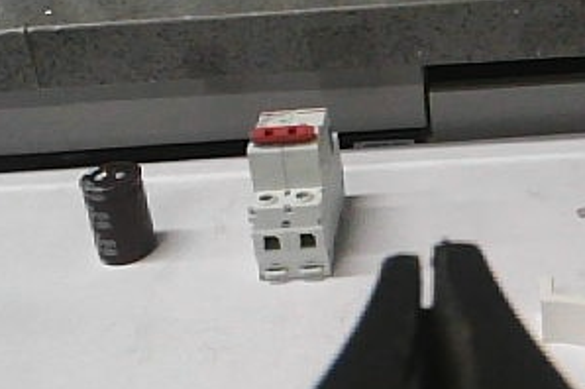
<question>If paper is unrolled rightward across the image from beyond both, which of the small black cylinder at 112,191 or the red switch vanishes under it second?</question>
<answer>the red switch</answer>
<question>Would moving the red switch leftward in the camera view bring it horizontally closer to the small black cylinder at 112,191?</question>
<answer>yes</answer>
<question>Which of the small black cylinder at 112,191 or the red switch sits with a smaller gap to the image's upper border?</question>
<answer>the red switch</answer>
